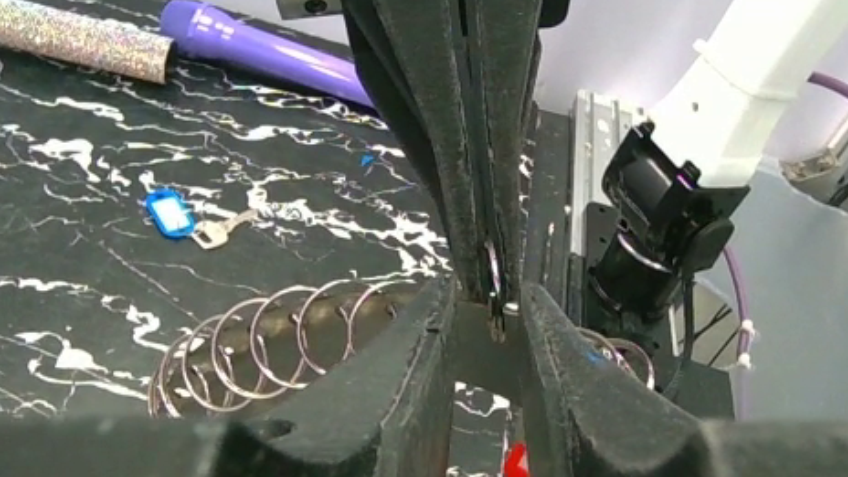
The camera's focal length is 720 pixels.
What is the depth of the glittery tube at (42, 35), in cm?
58.2
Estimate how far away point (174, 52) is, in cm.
61.4
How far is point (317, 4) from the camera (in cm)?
18.8
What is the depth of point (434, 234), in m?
0.560
